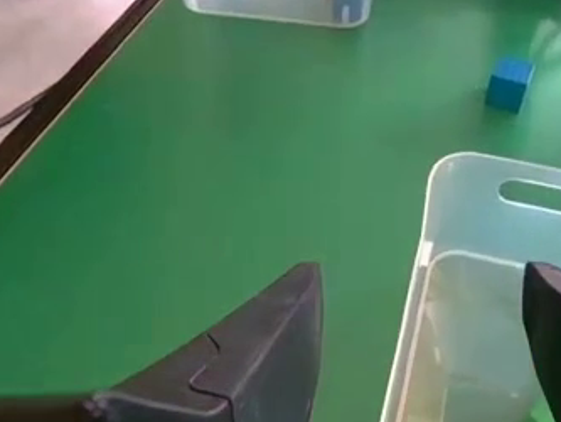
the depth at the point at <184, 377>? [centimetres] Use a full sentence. From where the picture was taken, the point at <184, 377> is about 6.7 cm away.
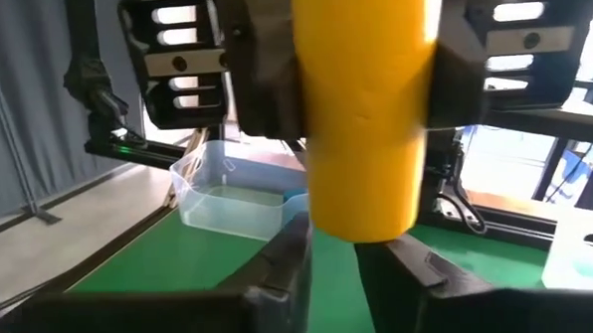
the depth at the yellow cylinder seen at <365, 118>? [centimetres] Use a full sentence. From where the picture was taken, the yellow cylinder seen at <365, 118> is about 6.7 cm away.
